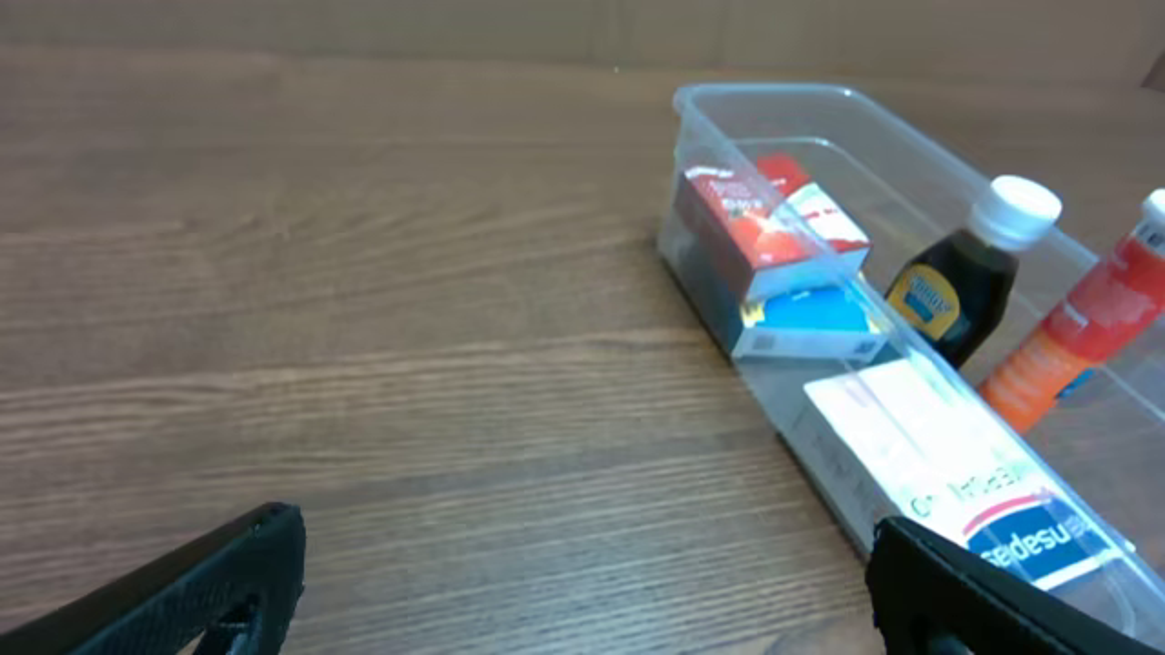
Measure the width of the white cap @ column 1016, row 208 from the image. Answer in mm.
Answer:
29 millimetres
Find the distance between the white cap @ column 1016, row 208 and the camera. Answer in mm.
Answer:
250 millimetres
